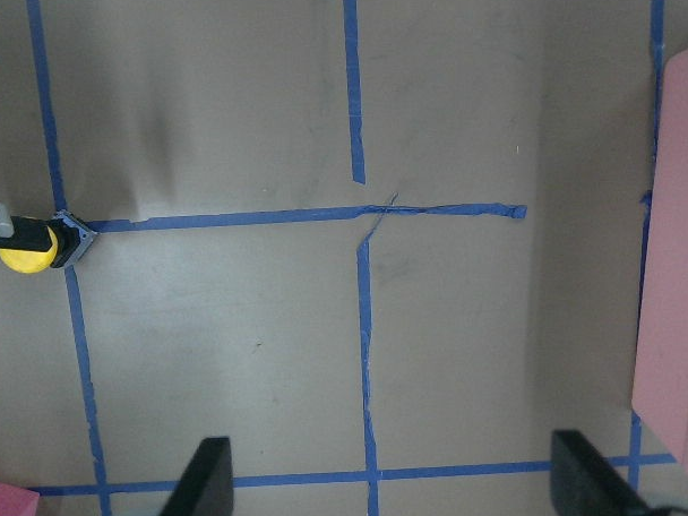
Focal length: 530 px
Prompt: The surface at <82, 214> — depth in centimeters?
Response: Seen from the camera, the surface at <82, 214> lies at a depth of 42.8 centimeters.

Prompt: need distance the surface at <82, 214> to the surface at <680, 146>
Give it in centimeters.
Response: The surface at <680, 146> lies at a distance from the surface at <82, 214> of about 46.4 centimeters.

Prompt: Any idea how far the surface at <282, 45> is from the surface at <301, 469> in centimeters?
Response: The Euclidean distance from the surface at <282, 45> to the surface at <301, 469> measures 35.5 centimeters.

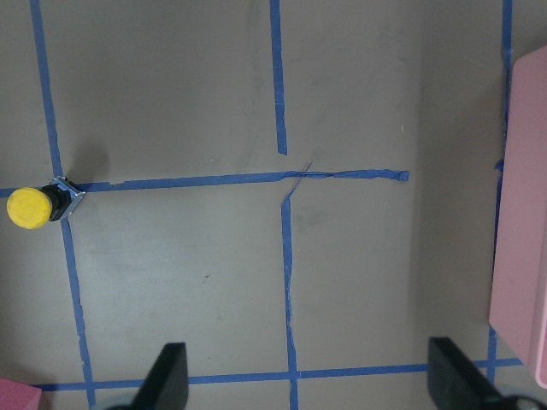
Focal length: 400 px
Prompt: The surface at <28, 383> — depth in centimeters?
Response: Seen from the camera, the surface at <28, 383> lies at a depth of 46.7 centimeters.

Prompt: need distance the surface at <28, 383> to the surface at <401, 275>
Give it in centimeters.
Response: The surface at <401, 275> lies at a distance from the surface at <28, 383> of about 45.3 centimeters.

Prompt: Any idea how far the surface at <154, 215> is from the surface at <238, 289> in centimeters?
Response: The Euclidean distance from the surface at <154, 215> to the surface at <238, 289> measures 12.4 centimeters.

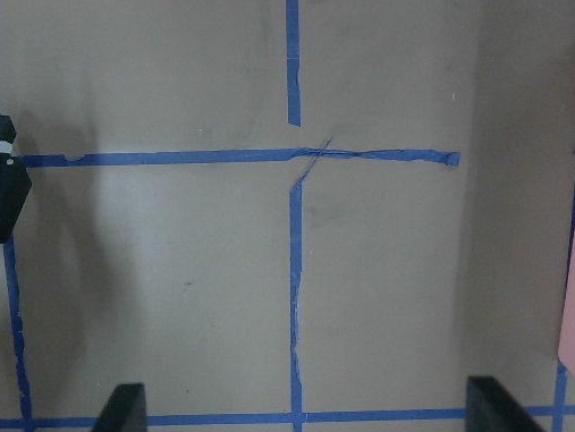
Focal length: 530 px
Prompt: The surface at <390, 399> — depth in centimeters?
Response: Seen from the camera, the surface at <390, 399> lies at a depth of 47.4 centimeters.

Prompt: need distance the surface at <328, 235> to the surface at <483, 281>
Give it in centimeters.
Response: The surface at <483, 281> lies at a distance from the surface at <328, 235> of about 13.9 centimeters.

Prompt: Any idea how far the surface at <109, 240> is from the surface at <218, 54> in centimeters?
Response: The Euclidean distance from the surface at <109, 240> to the surface at <218, 54> measures 17.8 centimeters.

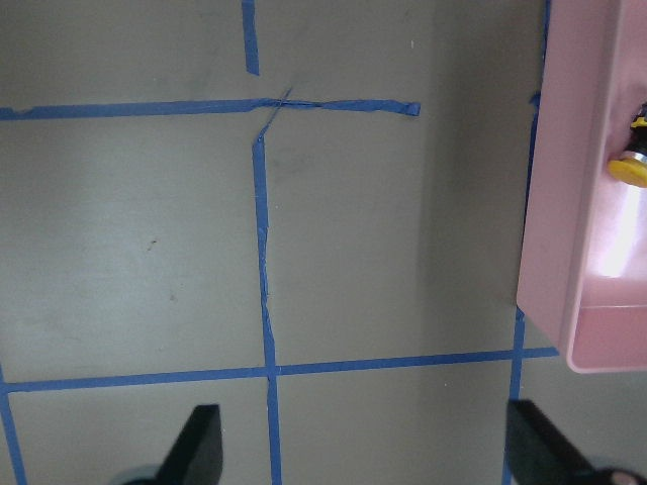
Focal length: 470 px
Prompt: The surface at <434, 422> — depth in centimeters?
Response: Seen from the camera, the surface at <434, 422> lies at a depth of 45.4 centimeters.

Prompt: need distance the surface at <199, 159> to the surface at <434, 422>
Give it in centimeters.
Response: The surface at <434, 422> lies at a distance from the surface at <199, 159> of about 32.7 centimeters.

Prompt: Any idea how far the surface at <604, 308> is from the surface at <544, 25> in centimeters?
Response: The Euclidean distance from the surface at <604, 308> to the surface at <544, 25> measures 25.8 centimeters.

